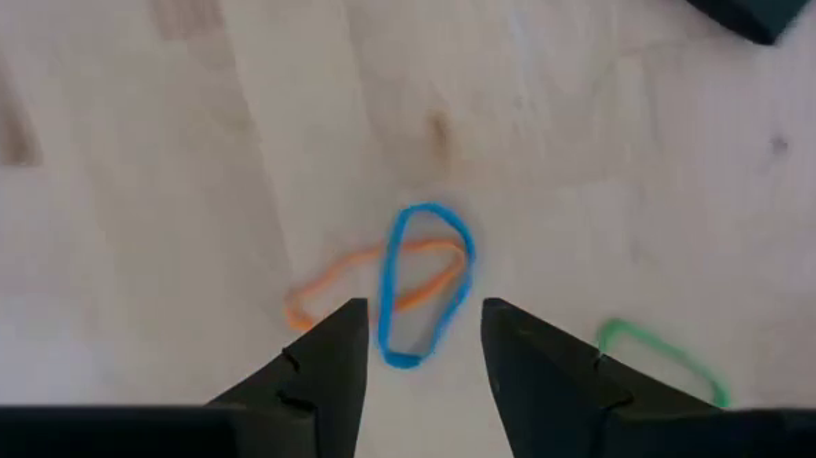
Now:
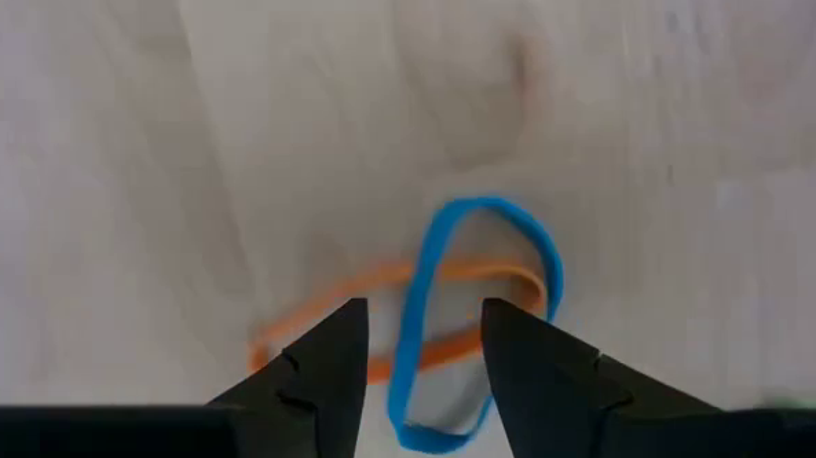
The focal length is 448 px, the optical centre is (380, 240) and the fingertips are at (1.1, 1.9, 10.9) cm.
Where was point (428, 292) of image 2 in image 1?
[396, 262]
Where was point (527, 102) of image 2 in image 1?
[446, 149]
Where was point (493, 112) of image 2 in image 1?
[426, 154]
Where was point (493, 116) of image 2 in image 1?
[426, 156]
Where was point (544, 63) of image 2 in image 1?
[452, 126]
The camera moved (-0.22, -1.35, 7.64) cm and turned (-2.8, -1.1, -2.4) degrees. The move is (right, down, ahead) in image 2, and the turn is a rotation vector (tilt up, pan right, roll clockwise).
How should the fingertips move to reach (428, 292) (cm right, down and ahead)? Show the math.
Same point in image 1: (396, 262)
Lens distortion: small
Without the rotation = (396, 262) rotated by (2.8, 1.1, 2.4) degrees = (404, 241)
Shift in y = 241 - 292 = -51 px
Pixels from centre = 241 - 240 = 1 px
Depth = (focal length * move down - pixels from centre * move ahead) / shift = (448 * (-1.35) - 1 * 7.64) / (-51) = (-604.8 - 7.64) / (-51) = -612.44 / (-51) = 12.0 cm
Right of the camera = (x - centre x) * depth / focal length = (428 - 380) * 12.0 / 448 = 1.3 cm
Down from the camera = (y - centre y) * depth / focal length = (292 - 240) * 12.0 / 448 = 1.4 cm
From the fingertips = (right, down, depth) - fingertips = (1.3, 1.4, 12.0) - (1.1, 1.9, 10.9) = (0.2, -0.5, 1.1) cm
Would closing now pinch that exact spot? maybe
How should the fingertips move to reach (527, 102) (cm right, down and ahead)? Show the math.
Same point in image 1: (446, 149)
Lens distortion: small
Without the rotation = (446, 149) rotated by (2.8, 1.1, 2.4) degrees = (460, 129)
Shift in x = 460 - 527 = -67 px
Pixels from centre = 460 - 380 = 80 px
Depth = (focal length * move right - pixels from centre * move ahead) / shift = (448 * (-0.22) - 80 * 7.64) / (-67) = (-98.56 - 611.2) / (-67) = -709.76 / (-67) = 10.6 cm
Right of the camera = (x - centre x) * depth / focal length = (527 - 380) * 10.6 / 448 = 3.5 cm
Down from the camera = (y - centre y) * depth / focal length = (102 - 240) * 10.6 / 448 = -3.3 cm
From the fingertips = (right, down, depth) - fingertips = (3.5, -3.3, 10.6) - (1.1, 1.9, 10.9) = (2.4, -5.2, -0.3) cm
Would closing now pinch that exact spot? no
